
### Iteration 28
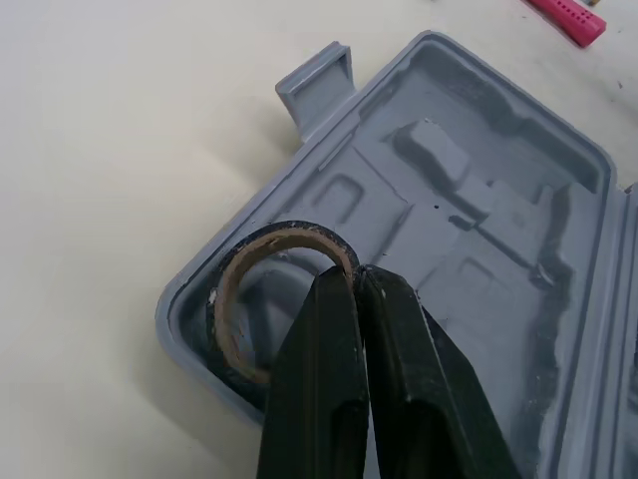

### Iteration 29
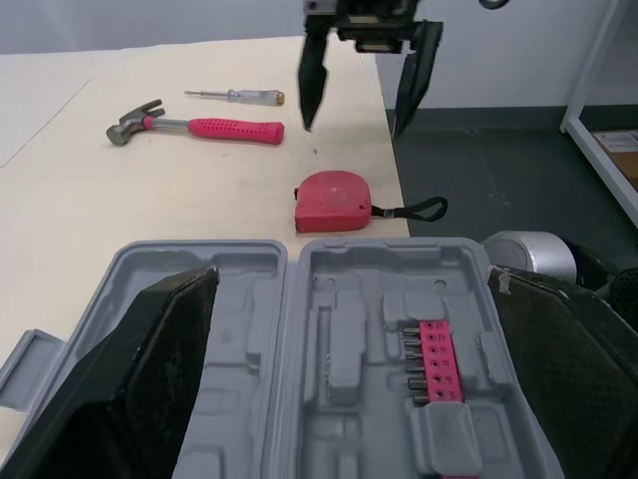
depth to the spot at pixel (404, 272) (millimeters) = 262
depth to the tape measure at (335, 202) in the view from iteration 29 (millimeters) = 299
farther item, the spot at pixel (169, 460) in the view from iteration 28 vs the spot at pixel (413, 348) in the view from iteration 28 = spot at pixel (169, 460) in the view from iteration 28
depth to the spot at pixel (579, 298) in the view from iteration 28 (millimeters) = 146
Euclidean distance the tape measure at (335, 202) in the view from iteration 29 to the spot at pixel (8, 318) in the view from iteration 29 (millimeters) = 238
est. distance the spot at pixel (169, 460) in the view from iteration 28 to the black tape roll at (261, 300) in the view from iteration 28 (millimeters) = 46
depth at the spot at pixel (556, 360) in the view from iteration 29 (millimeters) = 73
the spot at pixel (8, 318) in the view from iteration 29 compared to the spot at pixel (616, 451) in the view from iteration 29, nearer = spot at pixel (616, 451) in the view from iteration 29
